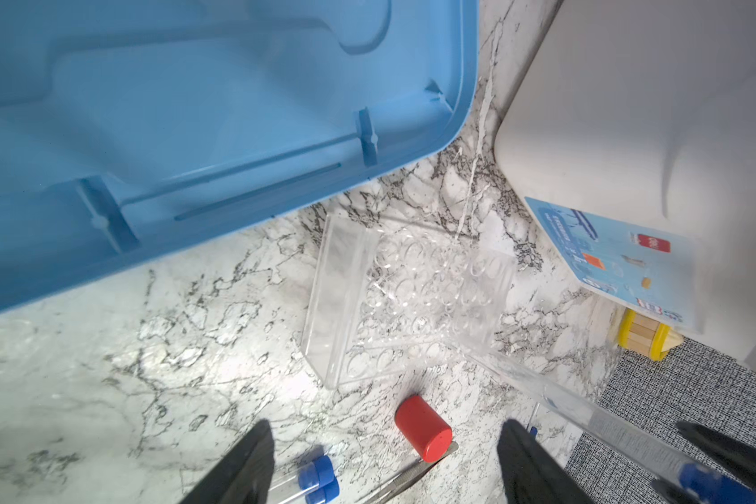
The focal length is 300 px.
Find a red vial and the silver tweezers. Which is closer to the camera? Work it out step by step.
Red vial: at (421, 424), depth ≈ 22.4 cm
Silver tweezers: at (409, 477), depth ≈ 27.5 cm
Compare the depths: 22.4 < 27.5
Closer: red vial
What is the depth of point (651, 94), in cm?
13.8
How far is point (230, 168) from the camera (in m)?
0.12
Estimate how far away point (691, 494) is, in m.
0.12
